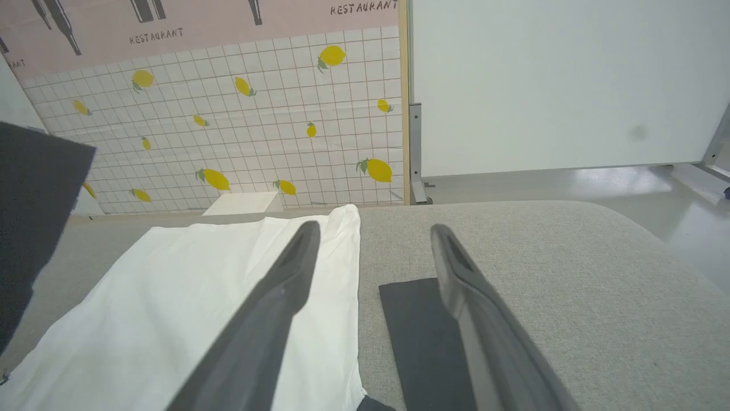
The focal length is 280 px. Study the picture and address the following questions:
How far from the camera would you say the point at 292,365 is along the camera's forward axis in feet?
0.779

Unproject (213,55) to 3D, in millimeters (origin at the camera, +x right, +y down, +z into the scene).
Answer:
(-415, -411, 756)

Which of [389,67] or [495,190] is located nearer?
[389,67]

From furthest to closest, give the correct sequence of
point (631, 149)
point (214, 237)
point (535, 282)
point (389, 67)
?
point (631, 149) → point (389, 67) → point (214, 237) → point (535, 282)

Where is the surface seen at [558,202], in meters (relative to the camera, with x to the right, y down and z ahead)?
(0.308, -0.003, 0.441)

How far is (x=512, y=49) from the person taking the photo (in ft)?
2.719

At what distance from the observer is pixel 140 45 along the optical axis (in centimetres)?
75.1

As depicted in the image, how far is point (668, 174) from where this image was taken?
1.057 meters

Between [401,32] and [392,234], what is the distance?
0.570 m

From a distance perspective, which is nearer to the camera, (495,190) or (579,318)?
(579,318)

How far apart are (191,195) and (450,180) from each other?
985 millimetres

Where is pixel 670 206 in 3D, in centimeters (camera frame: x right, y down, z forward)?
(102.4, 0.6, 89.0)

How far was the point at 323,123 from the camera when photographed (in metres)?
0.835

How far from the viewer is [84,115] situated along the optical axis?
0.873m

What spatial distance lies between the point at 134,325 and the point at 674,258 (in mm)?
614

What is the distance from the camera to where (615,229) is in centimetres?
36.7

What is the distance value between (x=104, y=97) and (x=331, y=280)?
1026 millimetres

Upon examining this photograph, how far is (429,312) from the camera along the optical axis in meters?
0.269

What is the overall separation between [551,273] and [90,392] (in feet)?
1.495

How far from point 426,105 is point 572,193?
2.058ft

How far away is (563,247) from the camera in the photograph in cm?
34.0

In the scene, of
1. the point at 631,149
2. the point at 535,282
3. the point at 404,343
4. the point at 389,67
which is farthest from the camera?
the point at 631,149

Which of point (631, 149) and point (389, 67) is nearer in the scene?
point (389, 67)
